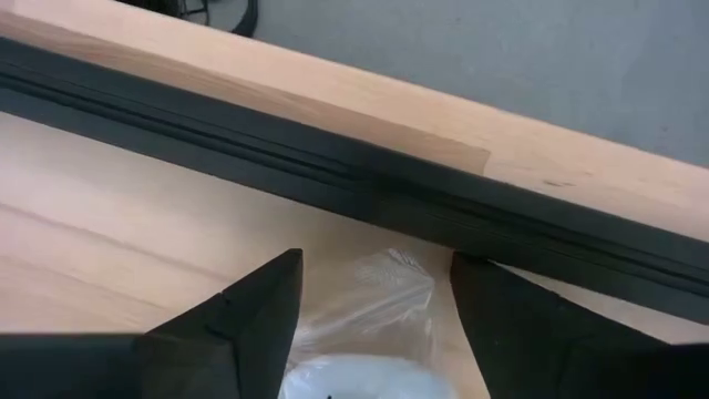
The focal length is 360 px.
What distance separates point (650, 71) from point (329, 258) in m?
1.048

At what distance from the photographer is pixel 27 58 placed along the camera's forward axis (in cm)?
10.1

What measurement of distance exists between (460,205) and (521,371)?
0.138ft

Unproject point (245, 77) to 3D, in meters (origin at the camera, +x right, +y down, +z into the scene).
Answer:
(-0.033, -0.039, 0.110)

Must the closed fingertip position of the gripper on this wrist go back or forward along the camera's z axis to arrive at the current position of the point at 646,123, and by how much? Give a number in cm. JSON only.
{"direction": "forward", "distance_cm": 71.6}

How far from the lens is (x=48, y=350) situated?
0.111ft

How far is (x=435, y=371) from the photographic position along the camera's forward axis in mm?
118

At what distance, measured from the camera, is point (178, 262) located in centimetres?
12.3

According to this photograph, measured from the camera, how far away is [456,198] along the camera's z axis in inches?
3.77

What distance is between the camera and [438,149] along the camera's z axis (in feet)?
0.349

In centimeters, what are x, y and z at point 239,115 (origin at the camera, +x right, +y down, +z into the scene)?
(-3.1, -2.4, 9.8)

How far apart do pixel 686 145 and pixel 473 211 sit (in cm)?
103.6

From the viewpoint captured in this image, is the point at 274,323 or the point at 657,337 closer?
the point at 274,323

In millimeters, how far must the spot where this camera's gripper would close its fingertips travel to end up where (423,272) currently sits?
14

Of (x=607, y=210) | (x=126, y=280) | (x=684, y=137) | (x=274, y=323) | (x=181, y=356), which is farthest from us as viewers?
(x=684, y=137)

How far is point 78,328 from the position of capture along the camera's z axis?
127 millimetres

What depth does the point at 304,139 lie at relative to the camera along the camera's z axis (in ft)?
0.318

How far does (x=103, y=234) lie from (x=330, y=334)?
3.38 inches

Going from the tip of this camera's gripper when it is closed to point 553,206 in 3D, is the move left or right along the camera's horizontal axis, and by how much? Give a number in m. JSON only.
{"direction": "right", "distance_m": 0.042}

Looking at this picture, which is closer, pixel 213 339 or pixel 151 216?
pixel 213 339

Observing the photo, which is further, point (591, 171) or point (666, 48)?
point (666, 48)

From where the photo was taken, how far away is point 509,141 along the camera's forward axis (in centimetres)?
10.6

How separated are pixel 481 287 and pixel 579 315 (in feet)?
0.079

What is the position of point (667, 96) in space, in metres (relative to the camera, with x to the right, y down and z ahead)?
(0.728, -0.245, 0.821)

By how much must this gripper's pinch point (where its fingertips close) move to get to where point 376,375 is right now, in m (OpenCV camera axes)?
(-0.003, 0.037, 0.007)

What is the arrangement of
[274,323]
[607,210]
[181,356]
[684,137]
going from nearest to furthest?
[181,356], [274,323], [607,210], [684,137]

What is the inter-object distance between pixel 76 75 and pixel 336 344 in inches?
4.36
